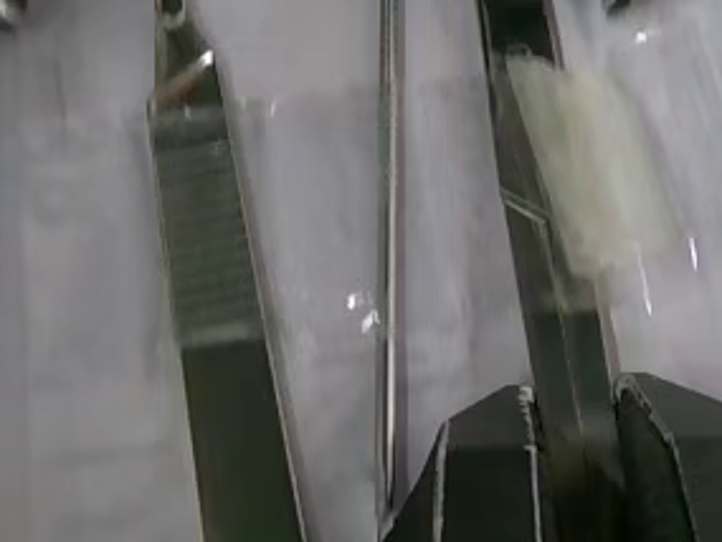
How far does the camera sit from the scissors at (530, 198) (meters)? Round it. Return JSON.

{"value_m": 0.11}

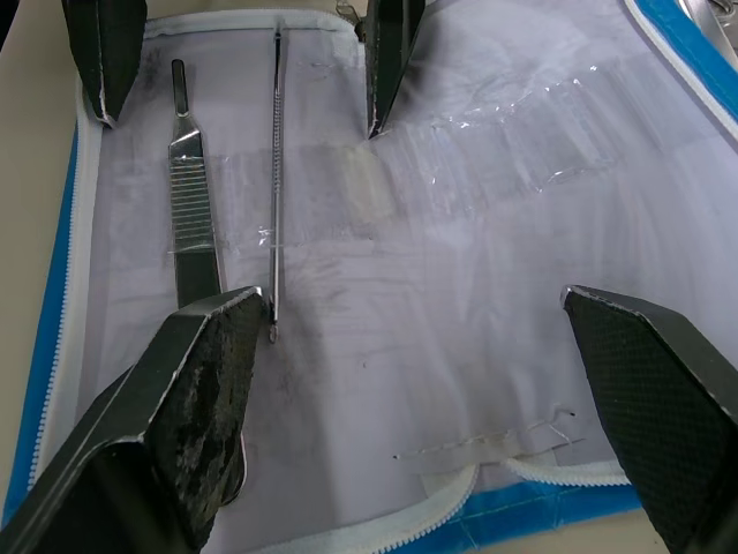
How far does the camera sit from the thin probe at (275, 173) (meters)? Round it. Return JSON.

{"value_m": 0.13}

